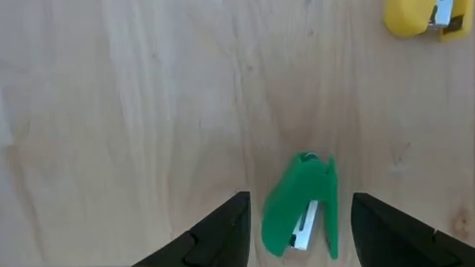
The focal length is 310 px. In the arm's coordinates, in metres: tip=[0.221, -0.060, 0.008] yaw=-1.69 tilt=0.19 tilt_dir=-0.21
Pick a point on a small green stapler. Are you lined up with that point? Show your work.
Small green stapler: pixel (299, 218)
Where the gripper would land: (297, 196)
Offset right in the picture ≈ 0.000 m
Offset up in the picture ≈ -0.009 m
Picture right, in the arm's axes = (cos(yaw), sin(yaw)) = (cos(-1.69), sin(-1.69)) = (-0.119, -0.993)
Picture up, in the arm's axes = (-sin(yaw), cos(yaw)) = (0.993, -0.119)
Move = offset right × picture right + offset up × picture up = 0.000 × (-0.119, -0.993) + (-0.009) × (0.993, -0.119) = (-0.009, 0.001) m
Goal = tip + move = (0.221, -0.060) + (-0.009, 0.001) = (0.212, -0.059) m
Distance to move = √((-0.009)² + 0.001²) = 0.009 m
Lined up (within 0.02 m)? 0.009 < 0.02, so yes
